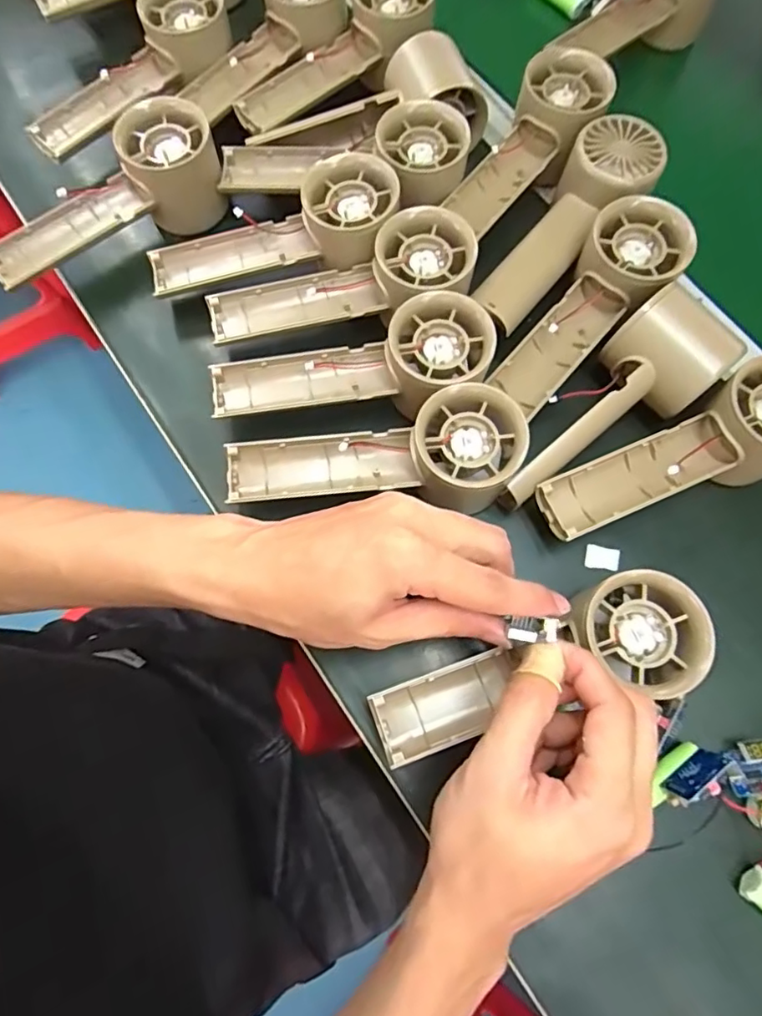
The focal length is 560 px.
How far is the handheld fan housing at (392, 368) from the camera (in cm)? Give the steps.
Edges: (214, 417), (493, 321)
Real span ≈ 16.6 cm
Span in pixels = √((493 − 214)² + (417 − 321)²) = 295 px
Distance = focal length × real span / span in pixels = 560 × 16.6 / 295 = 31.5 cm
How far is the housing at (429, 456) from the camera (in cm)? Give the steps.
Edges: (227, 447), (528, 447)
Real span ≈ 16.2 cm
Span in pixels = 528 − 227 = 301 px
Distance = focal length × real span / span in pixels = 560 × 16.2 / 301 = 30.1 cm
